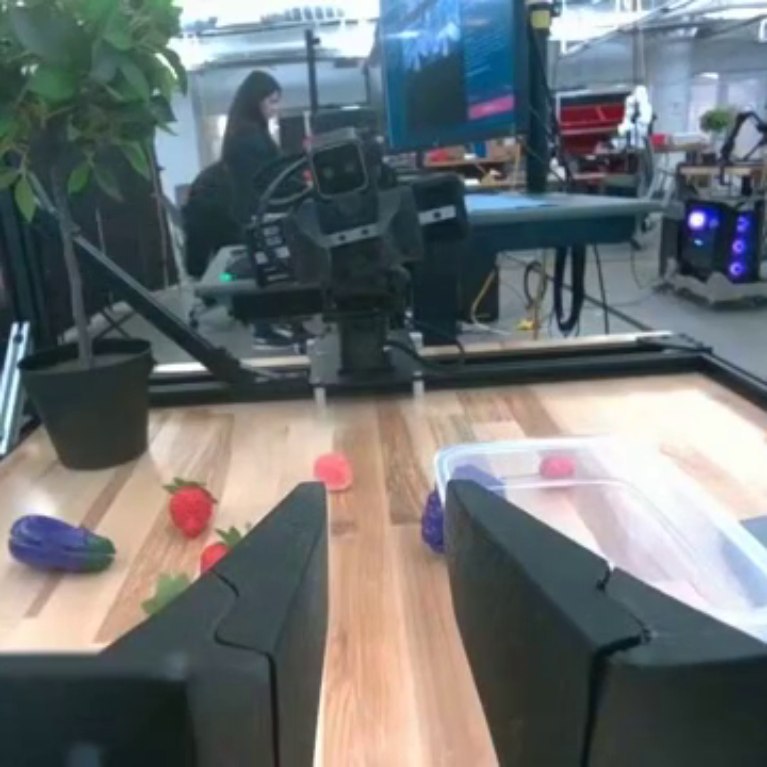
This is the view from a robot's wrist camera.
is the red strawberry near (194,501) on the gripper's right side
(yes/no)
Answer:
No
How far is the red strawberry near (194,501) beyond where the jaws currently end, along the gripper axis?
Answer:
34.1cm along the approach axis.
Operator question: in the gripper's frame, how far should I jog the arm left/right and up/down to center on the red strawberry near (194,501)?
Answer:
The gripper should go 10.4cm to the left and 19.6cm down.
